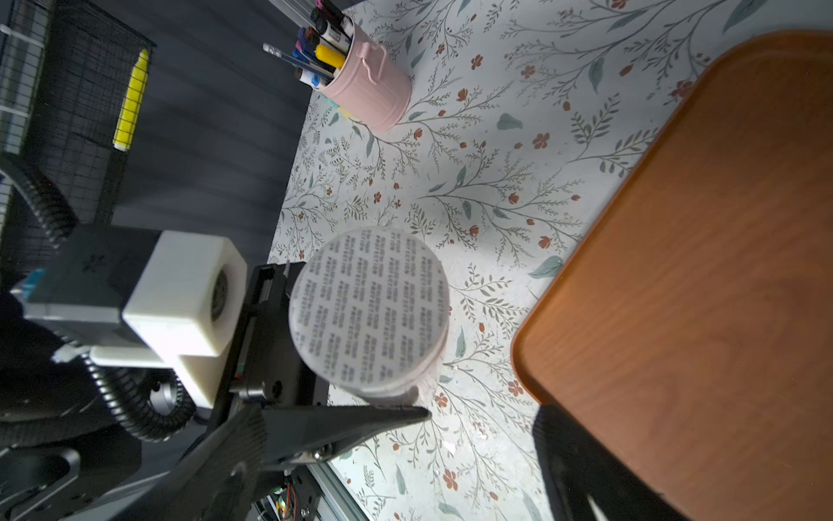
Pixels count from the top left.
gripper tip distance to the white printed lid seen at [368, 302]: 0.038 m
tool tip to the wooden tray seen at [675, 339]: 0.236 m
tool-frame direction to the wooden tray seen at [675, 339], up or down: down
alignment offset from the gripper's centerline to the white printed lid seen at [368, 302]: left by 0.012 m, up by 0.031 m
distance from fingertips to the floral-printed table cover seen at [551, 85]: 0.339 m
